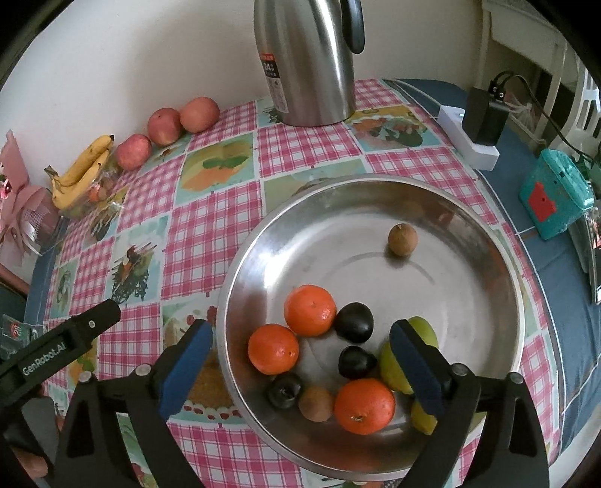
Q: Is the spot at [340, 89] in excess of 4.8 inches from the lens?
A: yes
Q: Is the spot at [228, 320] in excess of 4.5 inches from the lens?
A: yes
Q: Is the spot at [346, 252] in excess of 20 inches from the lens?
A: no
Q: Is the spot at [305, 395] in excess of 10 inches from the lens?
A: no
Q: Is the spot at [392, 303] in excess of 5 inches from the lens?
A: yes
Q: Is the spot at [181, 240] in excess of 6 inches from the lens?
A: yes
